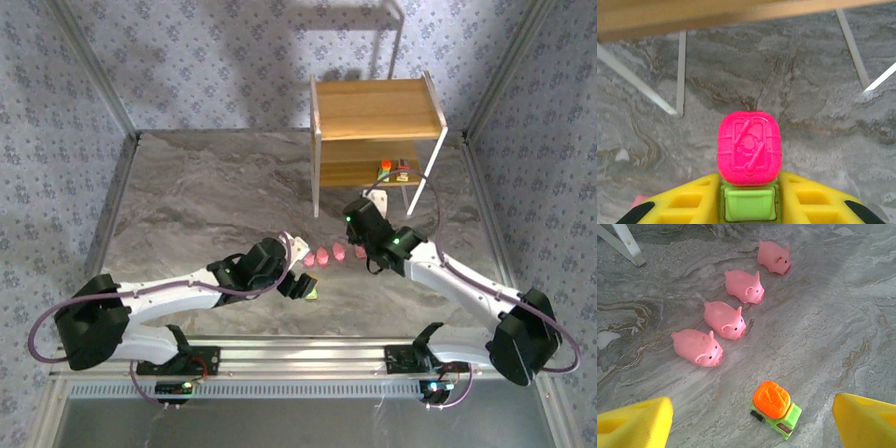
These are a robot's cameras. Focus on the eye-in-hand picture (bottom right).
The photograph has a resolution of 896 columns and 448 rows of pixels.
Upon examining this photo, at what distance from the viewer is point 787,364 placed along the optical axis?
0.199 m

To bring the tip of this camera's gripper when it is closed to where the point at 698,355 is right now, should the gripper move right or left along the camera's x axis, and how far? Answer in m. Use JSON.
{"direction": "left", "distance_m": 0.046}

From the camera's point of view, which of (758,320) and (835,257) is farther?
(835,257)

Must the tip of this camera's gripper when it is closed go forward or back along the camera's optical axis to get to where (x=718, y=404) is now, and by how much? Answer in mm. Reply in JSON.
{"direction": "forward", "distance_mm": 83}

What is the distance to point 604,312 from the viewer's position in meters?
0.195

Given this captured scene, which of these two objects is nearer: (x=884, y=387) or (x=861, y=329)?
(x=884, y=387)

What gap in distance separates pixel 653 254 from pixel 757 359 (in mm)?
186

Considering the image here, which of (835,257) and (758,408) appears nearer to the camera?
(758,408)

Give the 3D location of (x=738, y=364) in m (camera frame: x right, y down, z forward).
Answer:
(-0.011, 0.030, 0.193)

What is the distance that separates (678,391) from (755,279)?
0.465 ft

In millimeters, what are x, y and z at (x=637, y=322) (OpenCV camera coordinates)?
(-119, -15, 195)

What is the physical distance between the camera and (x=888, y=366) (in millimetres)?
214

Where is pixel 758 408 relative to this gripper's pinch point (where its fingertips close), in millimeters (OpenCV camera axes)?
(6, 25, 59)

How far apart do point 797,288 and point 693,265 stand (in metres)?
0.137

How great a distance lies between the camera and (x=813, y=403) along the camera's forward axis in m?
0.187

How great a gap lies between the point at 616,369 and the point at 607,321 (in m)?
0.055

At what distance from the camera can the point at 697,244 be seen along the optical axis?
0.246 m

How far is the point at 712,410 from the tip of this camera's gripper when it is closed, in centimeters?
9.5

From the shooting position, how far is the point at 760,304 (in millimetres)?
223

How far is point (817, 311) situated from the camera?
9.05 inches

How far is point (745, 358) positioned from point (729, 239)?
17.2 cm

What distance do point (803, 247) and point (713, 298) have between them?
0.158 m

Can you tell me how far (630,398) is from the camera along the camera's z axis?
0.168 meters

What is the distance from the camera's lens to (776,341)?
208 millimetres

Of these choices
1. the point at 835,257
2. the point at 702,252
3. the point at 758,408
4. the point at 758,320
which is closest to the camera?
the point at 758,408

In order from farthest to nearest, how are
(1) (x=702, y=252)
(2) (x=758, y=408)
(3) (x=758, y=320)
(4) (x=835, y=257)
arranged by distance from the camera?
(4) (x=835, y=257) > (1) (x=702, y=252) > (3) (x=758, y=320) > (2) (x=758, y=408)

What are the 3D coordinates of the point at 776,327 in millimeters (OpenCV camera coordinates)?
(32, -10, 214)
